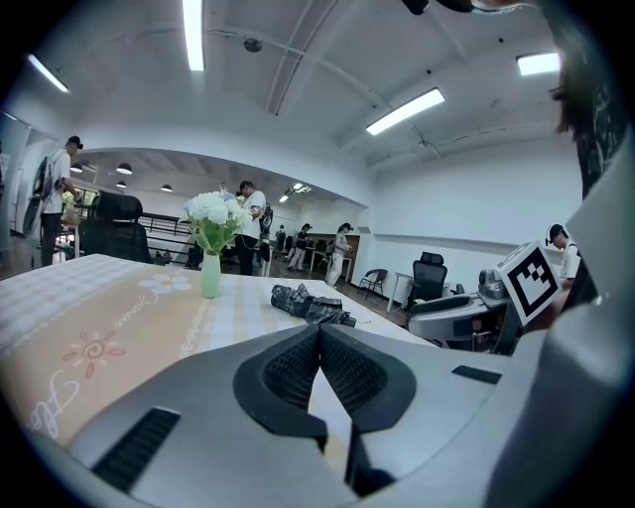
i need the depth for the umbrella @ (309, 305)
Use cm. Format: JSON
Answer: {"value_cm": 39}
What distance is the surface at (213, 187) from the camera at? Use cm. Format: JSON
Answer: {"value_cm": 485}
What depth does the camera see the surface at (231, 215) at? Use cm. Format: JSON
Answer: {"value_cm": 34}
